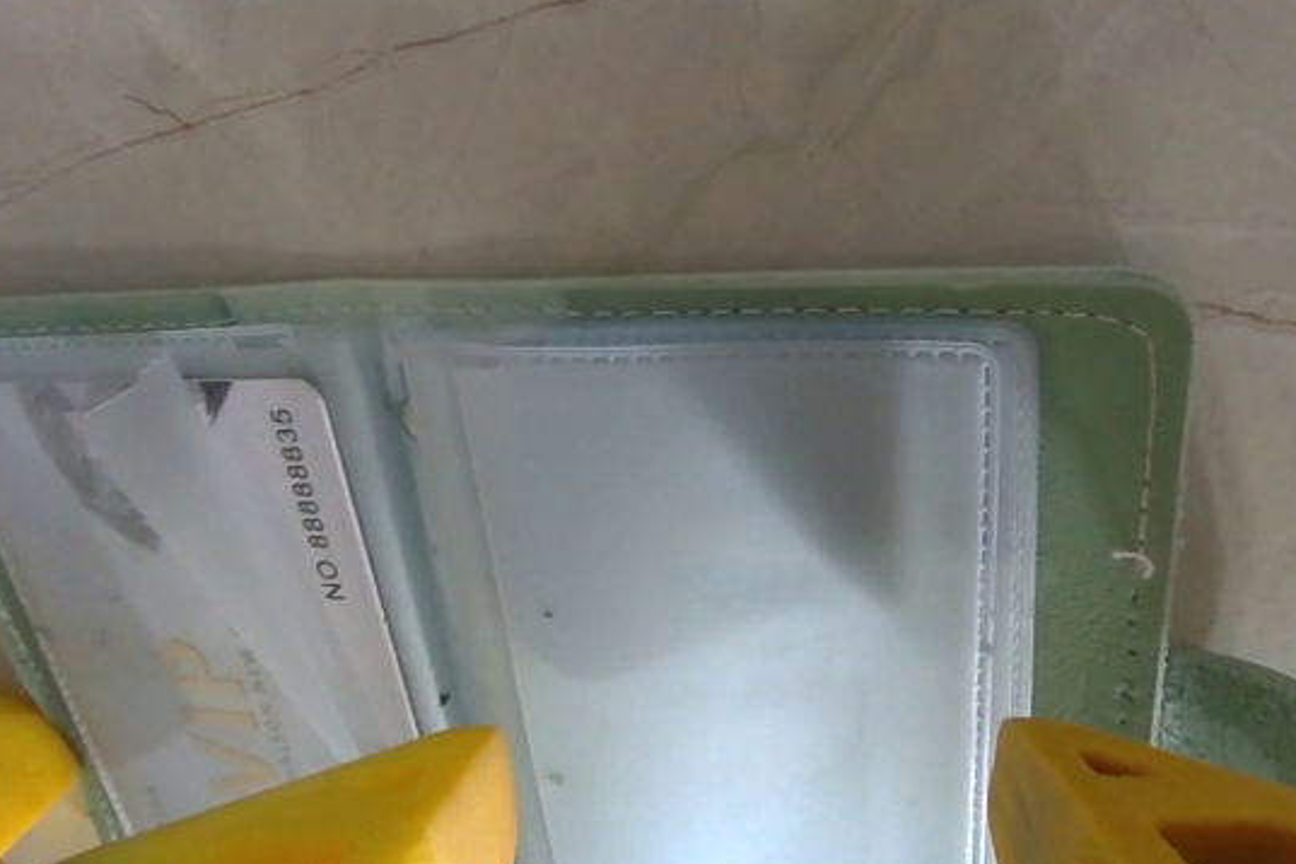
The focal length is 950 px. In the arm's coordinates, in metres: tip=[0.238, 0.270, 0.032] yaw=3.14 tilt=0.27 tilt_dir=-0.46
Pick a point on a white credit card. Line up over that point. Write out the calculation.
White credit card: pixel (174, 522)
Spot straight below the gripper: (778, 695)
Error right in the picture: about -0.076 m
Error up in the picture: about 0.014 m
Picture right, in the arm's axes = (cos(yaw), sin(yaw)) = (cos(3.14), sin(3.14)) = (-1.000, 0.002)
Picture up, in the arm's axes = (-sin(yaw), cos(yaw)) = (-0.002, -1.000)
Move = error right * picture right + error up * picture up = -0.076 * (-1.000, 0.002) + 0.014 * (-0.002, -1.000) = (0.076, -0.014) m
Goal = tip + move = (0.238, 0.270) + (0.076, -0.014) = (0.314, 0.256) m
Distance to move = sqrt(0.076^2 + (-0.014)^2) = 0.077 m
Lined up already (within 0.02 m)? 0.077 >= 0.02, so no
